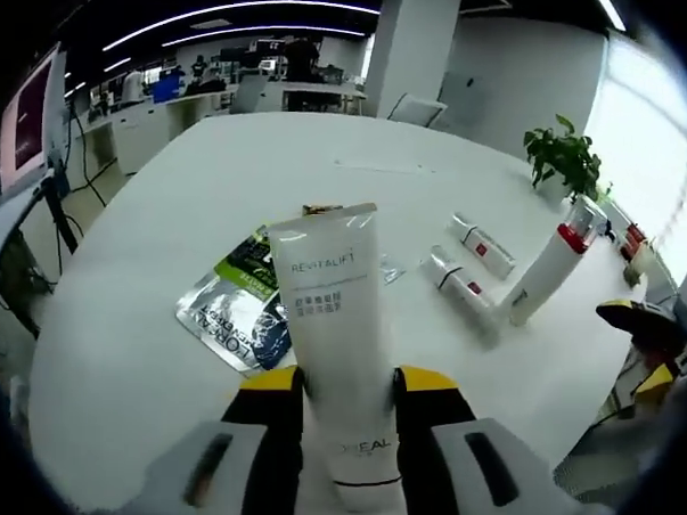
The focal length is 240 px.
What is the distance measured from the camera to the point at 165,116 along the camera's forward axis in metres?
1.516

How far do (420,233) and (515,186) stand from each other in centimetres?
60.0

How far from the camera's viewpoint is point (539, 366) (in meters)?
0.186

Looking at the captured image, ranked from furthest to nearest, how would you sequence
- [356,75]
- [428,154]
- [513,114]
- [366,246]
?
[356,75] > [513,114] > [428,154] > [366,246]

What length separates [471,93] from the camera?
7.643ft

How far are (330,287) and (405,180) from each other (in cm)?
42.1

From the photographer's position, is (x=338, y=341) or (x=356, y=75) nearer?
(x=338, y=341)

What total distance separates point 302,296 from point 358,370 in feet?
0.133

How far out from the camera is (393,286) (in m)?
0.253

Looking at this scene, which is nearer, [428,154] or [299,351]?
[299,351]

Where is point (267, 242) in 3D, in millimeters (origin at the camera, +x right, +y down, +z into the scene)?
(-89, -18, 269)

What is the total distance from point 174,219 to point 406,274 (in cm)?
32.7

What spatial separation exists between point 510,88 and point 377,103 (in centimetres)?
167.1

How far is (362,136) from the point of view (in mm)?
668

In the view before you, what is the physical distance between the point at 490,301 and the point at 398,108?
107.8cm

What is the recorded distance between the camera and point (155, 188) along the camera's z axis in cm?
34.1

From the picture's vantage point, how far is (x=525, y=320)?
0.727 feet

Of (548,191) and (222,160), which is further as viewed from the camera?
(548,191)

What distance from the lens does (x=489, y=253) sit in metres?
0.291

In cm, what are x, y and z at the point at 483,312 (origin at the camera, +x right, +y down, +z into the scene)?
(14.0, 5.5, 20.6)

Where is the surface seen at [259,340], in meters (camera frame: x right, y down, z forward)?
(-0.072, 0.070, 0.186)

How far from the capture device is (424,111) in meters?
1.088

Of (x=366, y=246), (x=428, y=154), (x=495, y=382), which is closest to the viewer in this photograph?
(x=366, y=246)
